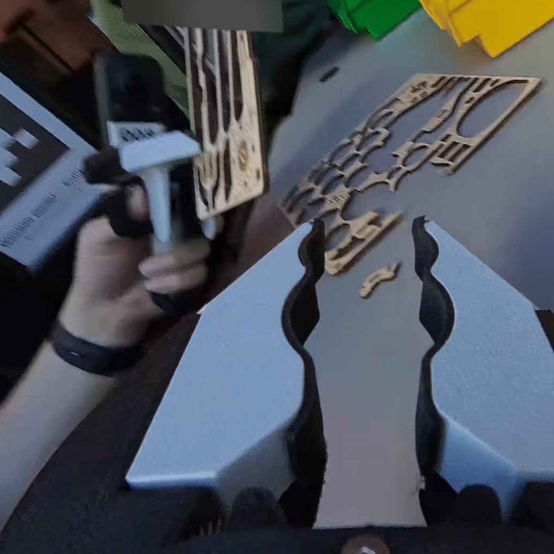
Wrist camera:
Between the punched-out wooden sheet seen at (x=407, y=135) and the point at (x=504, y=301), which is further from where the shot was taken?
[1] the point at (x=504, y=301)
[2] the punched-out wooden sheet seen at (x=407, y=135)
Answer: [2] the punched-out wooden sheet seen at (x=407, y=135)
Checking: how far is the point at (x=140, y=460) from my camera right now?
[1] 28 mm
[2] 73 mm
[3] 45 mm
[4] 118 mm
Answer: [2] 73 mm
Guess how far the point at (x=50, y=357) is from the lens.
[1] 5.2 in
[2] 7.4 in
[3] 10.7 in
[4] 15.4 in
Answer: [4] 15.4 in
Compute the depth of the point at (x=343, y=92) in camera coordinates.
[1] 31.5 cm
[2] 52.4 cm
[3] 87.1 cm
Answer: [2] 52.4 cm
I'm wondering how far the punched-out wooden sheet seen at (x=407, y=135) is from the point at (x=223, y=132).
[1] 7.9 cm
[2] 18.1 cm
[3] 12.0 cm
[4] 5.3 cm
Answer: [2] 18.1 cm
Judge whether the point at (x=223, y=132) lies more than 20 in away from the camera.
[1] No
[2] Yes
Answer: [1] No
